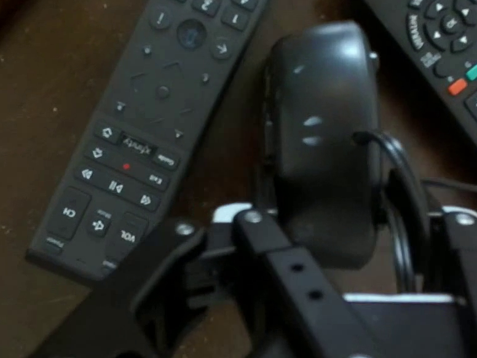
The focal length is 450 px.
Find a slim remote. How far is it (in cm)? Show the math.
Location: (110, 202)
Edge pixels: (116, 67), (211, 112)
Size in pixels = sqrt((211 - 116)^2 + (112 - 67)^2) = 105 px
Real size ≈ 4.2 cm
Depth = focal length * real size / size in pixels = 450 * 4.2 / 105 = 18.0 cm
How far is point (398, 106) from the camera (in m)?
0.220
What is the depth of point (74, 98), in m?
0.200
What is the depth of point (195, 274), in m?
0.114
